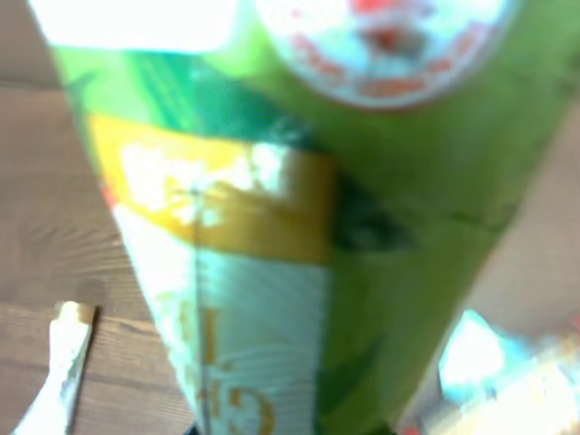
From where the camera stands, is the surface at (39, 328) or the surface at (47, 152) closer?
surface at (39, 328)
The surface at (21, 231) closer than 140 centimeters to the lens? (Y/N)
Y
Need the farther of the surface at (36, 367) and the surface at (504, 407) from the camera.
surface at (36, 367)
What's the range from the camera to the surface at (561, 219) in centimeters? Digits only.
47.4
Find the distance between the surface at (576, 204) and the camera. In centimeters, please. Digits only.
47.7
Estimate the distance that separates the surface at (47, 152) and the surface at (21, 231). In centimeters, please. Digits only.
13.7
